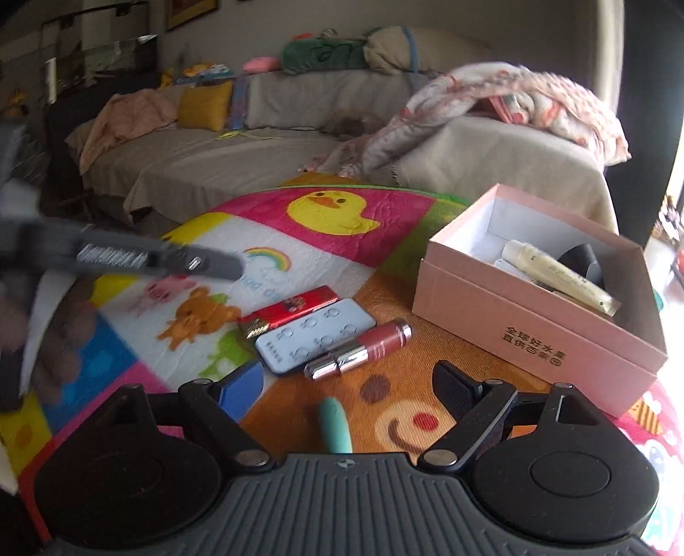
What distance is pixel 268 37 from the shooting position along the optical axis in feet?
4.090

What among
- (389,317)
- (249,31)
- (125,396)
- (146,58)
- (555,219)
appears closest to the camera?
(125,396)

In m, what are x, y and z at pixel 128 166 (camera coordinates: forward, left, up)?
(1.042, 0.911, 0.509)

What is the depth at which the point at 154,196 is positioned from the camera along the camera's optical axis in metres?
0.974

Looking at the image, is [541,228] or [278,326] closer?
[278,326]

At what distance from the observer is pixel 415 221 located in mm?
383

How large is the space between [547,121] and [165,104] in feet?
6.759

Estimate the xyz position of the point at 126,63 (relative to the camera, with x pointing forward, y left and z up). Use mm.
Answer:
(1626, 1775, 1814)

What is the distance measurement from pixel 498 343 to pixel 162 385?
23.8 centimetres

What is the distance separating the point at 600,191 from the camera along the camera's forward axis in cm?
31.6

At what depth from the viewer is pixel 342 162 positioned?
0.738 metres

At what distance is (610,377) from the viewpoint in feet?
0.507

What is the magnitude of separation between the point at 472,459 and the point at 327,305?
0.652 ft

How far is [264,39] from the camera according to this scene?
126.5cm

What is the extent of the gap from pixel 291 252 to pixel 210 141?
1102mm

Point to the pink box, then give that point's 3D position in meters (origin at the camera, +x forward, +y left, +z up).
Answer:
(535, 338), at (0.187, -0.128, -0.034)

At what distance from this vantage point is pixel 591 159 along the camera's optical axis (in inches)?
12.89

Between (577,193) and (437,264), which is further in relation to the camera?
(577,193)
